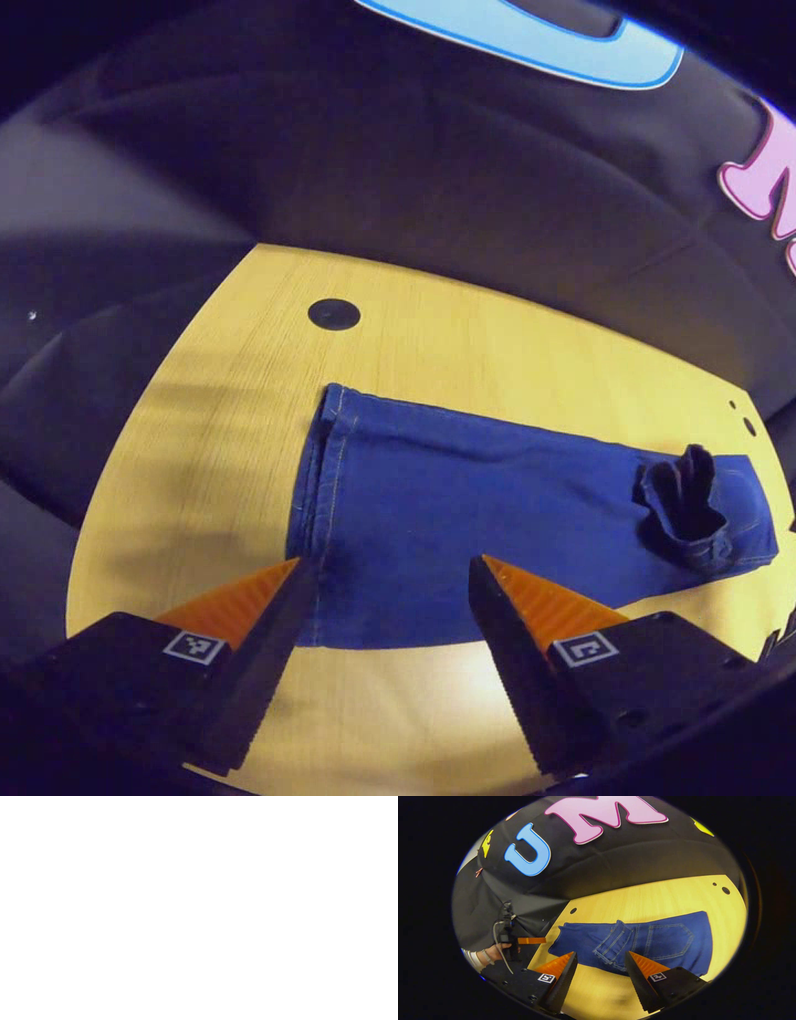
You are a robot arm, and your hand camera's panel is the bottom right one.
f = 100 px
Measured from the camera, the closer of the turned-over cuff seen at (614, 942) and the table seen at (662, 895) is the turned-over cuff.
The vector from the jeans seen at (665, 939) to the table seen at (662, 895) has a length of 22.7 cm.
The range from the camera to the point at (660, 848) is 23.0 cm.
The straight-line distance between the point at (608, 843) and the turned-over cuff seen at (614, 942) is 36.6 cm.
In the real scene, the point at (521, 860) and the point at (660, 848) are separated by 63.4 cm, point to point.
Between the point at (581, 887) and the jeans seen at (665, 939), the object deeper in the scene is the point at (581, 887).
The camera is separated from the point at (672, 959) by 15.4 cm.
Of the point at (521, 860) and the point at (608, 843), nearest the camera position is the point at (608, 843).
